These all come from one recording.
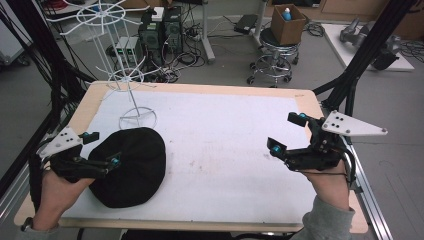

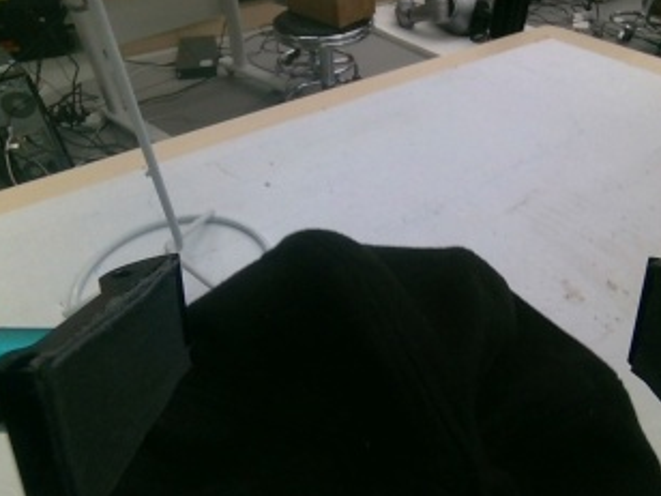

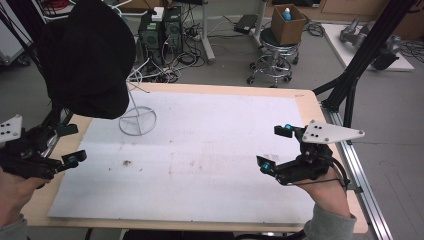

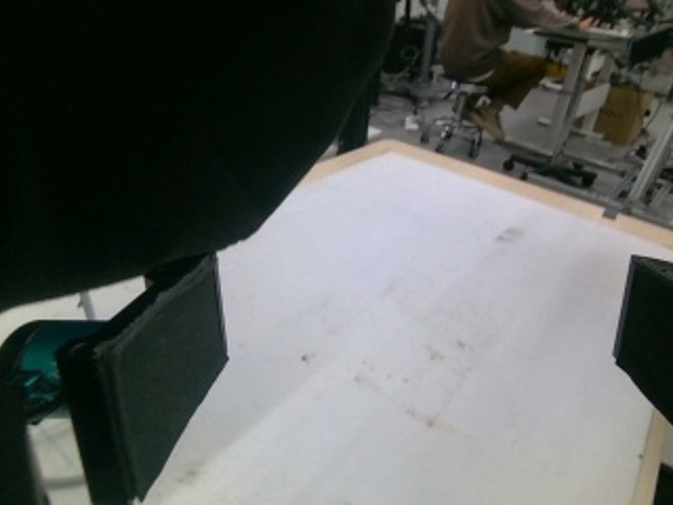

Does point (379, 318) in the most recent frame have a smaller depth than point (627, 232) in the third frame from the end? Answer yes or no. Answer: No.
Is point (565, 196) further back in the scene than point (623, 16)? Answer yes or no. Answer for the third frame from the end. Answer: No.
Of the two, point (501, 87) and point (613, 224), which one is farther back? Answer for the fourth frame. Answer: point (501, 87)
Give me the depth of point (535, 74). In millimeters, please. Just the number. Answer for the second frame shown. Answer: 574
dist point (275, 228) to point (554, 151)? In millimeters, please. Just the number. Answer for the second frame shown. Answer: 281
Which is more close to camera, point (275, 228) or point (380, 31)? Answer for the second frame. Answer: point (275, 228)
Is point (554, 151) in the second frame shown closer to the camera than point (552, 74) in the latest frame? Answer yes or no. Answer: Yes.
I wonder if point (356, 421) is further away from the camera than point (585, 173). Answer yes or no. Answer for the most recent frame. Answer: No.
